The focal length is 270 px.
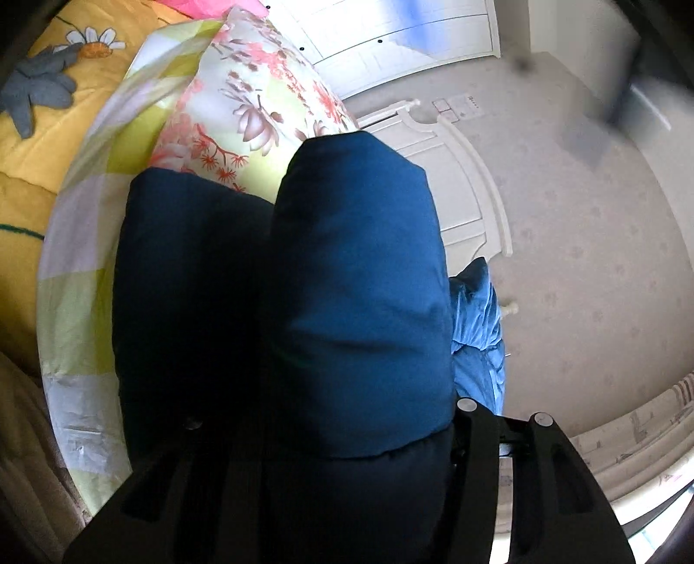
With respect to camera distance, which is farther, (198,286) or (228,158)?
(228,158)

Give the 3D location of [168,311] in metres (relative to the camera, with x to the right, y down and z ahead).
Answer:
(-0.069, 0.009, 0.086)

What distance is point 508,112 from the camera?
1255 mm

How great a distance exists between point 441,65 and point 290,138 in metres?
2.260

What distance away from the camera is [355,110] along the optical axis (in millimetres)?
1705

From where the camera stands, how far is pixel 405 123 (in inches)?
58.53

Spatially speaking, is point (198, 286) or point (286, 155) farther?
point (286, 155)

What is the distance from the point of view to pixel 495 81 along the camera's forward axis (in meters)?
1.316

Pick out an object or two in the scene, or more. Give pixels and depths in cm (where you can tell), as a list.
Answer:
- white headboard (469, 182): 126.7 cm
- floral cover (260, 113): 17.6 cm
- big dark blue padded garment (356, 303): 6.6 cm
- yellow daisy quilt (39, 143)

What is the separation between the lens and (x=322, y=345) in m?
0.063

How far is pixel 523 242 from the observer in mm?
1142

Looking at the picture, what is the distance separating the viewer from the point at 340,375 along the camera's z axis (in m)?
0.062

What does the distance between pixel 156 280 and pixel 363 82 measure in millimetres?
2235

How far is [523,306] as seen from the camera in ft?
3.595

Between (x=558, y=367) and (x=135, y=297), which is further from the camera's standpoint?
(x=558, y=367)

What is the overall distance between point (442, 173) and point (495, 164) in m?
0.341

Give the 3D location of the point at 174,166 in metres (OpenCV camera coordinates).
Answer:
(-0.098, -0.069, 0.117)

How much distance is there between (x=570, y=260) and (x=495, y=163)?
68.9 cm
